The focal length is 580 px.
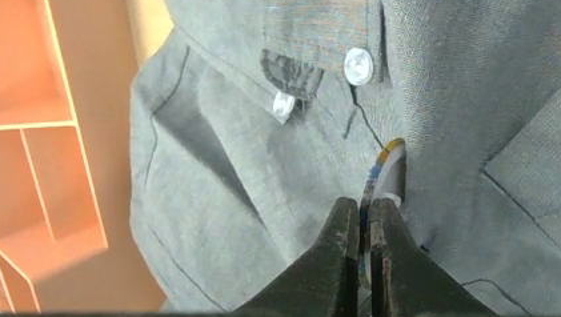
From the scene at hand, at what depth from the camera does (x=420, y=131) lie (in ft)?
0.506

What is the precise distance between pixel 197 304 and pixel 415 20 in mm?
215

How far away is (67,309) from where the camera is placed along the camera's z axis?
37.4 cm

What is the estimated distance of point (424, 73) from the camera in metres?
0.149

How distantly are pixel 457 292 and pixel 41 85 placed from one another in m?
0.350

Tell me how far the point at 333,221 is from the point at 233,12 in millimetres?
143

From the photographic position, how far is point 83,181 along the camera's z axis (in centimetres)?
38.4

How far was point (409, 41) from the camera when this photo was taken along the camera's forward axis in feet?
0.480

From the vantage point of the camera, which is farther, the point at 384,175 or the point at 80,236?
the point at 80,236

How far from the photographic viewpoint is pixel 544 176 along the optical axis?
6.49 inches

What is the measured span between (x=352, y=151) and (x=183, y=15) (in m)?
0.106

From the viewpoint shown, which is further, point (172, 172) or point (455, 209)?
point (172, 172)

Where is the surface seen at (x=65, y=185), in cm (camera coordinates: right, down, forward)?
(-12.9, 1.7, 37.9)

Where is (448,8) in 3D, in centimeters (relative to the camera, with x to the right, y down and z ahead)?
(4.3, -3.8, 14.3)

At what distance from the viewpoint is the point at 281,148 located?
0.248 metres

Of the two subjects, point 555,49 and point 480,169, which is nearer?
point 555,49

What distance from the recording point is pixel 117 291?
39.6 cm

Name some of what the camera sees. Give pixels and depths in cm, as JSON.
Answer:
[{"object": "thin round brooch", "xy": [391, 165], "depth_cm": 15.2}]
